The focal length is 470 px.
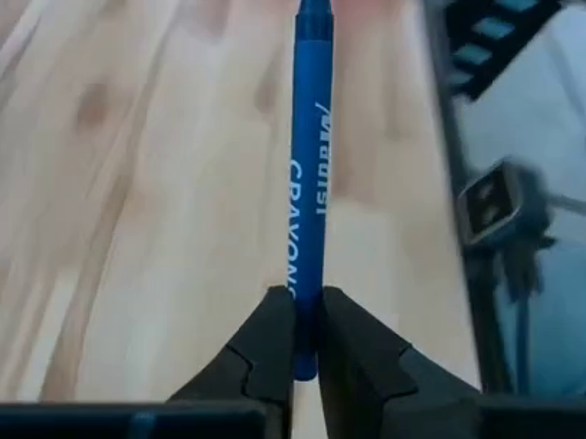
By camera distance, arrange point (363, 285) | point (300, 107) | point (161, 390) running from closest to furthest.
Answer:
point (300, 107), point (161, 390), point (363, 285)

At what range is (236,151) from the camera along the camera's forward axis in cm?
30.4

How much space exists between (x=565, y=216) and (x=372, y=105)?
1.752 meters

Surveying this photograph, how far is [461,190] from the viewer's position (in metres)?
0.360

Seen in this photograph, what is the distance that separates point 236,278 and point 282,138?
114mm

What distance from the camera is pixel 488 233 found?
0.999ft

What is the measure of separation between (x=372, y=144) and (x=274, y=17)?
0.466 ft

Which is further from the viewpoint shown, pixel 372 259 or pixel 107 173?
pixel 372 259

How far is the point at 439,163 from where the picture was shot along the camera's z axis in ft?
1.208

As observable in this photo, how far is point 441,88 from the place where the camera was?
1.389 feet

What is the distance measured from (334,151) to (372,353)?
10.72 inches

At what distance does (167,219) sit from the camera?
0.260 metres

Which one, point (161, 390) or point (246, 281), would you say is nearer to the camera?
point (161, 390)

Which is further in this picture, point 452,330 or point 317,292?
point 452,330

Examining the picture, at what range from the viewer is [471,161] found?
0.381 m

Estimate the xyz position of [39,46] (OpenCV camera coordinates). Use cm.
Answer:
(-16.4, -11.2, 29.3)

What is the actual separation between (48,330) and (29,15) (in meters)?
0.221

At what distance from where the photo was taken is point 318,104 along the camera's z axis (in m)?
0.094

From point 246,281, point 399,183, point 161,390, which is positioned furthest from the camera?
point 399,183

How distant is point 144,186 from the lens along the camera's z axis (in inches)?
10.48

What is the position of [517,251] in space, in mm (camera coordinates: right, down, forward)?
(141, 20, 301)

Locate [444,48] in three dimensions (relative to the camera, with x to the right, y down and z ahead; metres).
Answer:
(0.146, -0.166, 0.463)

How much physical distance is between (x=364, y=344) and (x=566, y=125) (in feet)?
8.104
